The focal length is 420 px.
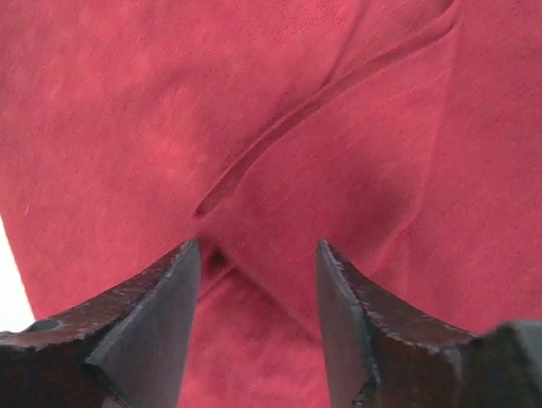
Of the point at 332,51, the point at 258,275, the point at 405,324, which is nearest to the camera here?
the point at 405,324

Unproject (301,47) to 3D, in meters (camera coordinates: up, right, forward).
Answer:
(0.057, 0.011, 0.152)

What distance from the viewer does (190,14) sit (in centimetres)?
14.6

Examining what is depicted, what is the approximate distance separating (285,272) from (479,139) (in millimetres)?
99

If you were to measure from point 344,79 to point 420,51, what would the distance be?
31 millimetres

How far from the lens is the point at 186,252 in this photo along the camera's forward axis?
0.130 meters

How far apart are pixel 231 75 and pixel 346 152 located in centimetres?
5.4

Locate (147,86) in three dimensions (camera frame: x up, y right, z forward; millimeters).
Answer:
(44, -46, 154)

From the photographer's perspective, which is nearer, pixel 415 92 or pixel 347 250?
pixel 415 92

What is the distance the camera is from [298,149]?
0.166 metres

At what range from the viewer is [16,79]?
148 mm

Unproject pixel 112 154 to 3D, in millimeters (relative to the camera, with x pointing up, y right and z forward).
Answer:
(19, -61, 161)

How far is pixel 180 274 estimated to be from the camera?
0.388ft

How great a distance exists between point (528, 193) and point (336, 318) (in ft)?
0.430

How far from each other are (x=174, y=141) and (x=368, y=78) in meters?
0.078

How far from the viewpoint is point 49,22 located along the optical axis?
14.3cm

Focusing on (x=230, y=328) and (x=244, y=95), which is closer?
(x=244, y=95)

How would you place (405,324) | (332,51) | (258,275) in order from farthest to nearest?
(258,275) > (332,51) > (405,324)

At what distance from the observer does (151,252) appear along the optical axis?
17.7cm

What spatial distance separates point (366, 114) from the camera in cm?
16.3

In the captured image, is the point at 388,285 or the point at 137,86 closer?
the point at 137,86

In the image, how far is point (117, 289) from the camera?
99 mm

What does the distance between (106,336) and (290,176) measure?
0.111 m
